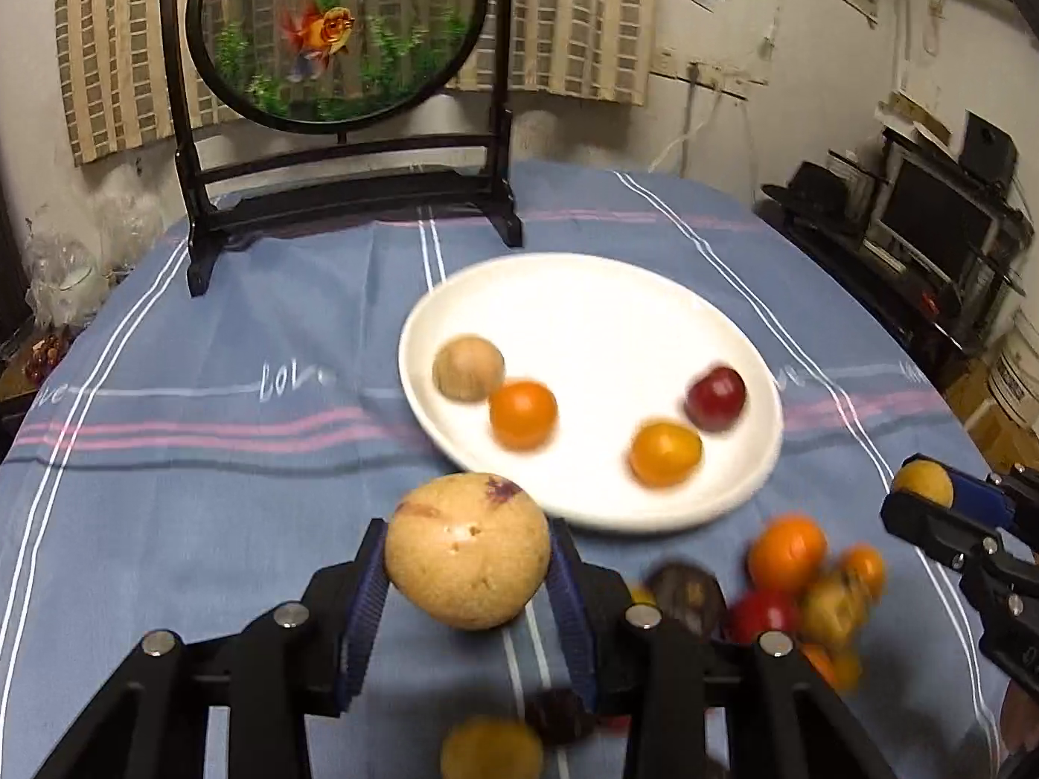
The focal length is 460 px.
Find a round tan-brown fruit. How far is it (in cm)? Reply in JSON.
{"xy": [467, 539], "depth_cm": 9.8}
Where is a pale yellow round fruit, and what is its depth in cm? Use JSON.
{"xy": [492, 761], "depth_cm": 12.6}
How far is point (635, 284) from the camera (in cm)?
35.5
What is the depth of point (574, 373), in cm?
30.7
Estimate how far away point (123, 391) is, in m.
0.286
